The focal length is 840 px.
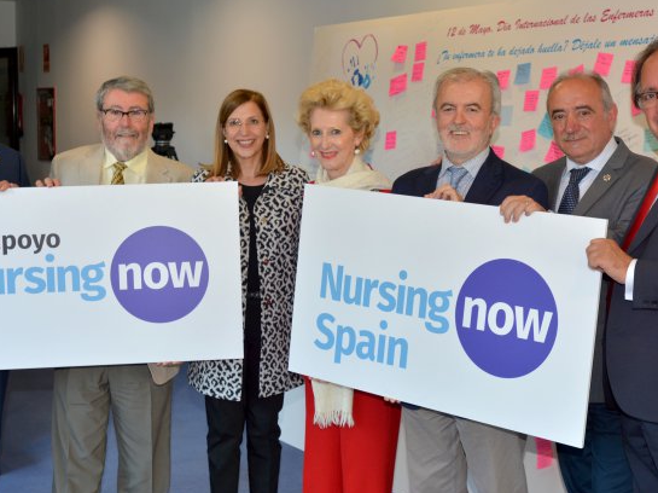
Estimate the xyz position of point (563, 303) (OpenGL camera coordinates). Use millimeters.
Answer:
(627, -153, -2260)

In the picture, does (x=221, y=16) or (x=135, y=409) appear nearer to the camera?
(x=135, y=409)

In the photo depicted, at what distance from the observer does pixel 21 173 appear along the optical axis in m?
3.21

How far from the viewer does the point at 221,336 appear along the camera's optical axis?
9.16ft

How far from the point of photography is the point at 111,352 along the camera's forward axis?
2808 millimetres

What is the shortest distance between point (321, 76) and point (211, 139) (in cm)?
224

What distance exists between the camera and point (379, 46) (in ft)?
16.8

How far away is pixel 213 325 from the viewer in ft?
9.19

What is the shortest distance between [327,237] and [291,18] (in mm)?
4108

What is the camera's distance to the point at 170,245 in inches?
110

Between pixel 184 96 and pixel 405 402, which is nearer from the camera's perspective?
pixel 405 402

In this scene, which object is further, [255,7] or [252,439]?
[255,7]

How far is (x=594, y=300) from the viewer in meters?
2.22

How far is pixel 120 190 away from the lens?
9.08 ft

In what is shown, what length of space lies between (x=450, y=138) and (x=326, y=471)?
1.26 m

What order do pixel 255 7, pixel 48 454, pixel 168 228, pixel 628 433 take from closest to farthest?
pixel 628 433, pixel 168 228, pixel 48 454, pixel 255 7

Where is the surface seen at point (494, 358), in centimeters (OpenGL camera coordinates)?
(47, -32, -238)

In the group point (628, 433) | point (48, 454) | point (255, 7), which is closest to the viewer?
point (628, 433)

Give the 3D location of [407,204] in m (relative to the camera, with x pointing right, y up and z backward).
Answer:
(0.23, 0.12, -2.51)

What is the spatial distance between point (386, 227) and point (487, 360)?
49 cm

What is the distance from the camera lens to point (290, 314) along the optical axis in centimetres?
294

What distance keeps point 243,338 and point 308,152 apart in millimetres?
2783

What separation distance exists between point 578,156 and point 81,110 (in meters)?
7.99
